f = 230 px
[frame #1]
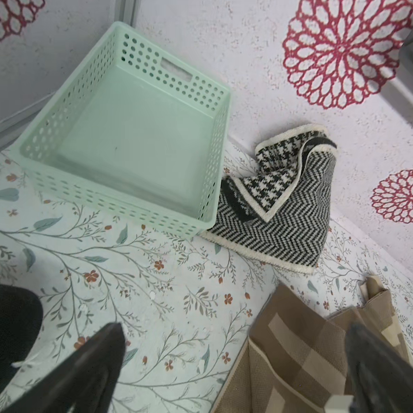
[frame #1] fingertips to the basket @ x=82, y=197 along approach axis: 23.0 cm.
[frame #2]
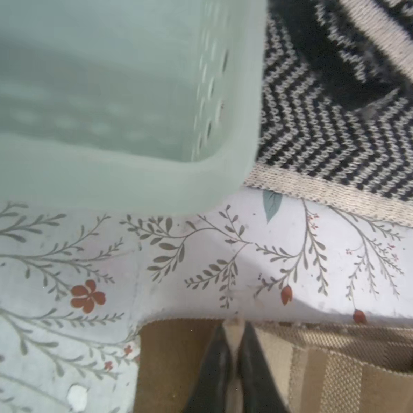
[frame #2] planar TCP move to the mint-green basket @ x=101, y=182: Left: 2.7 cm, up: 7.0 cm.
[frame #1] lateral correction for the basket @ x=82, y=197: Left: 21.5 cm.
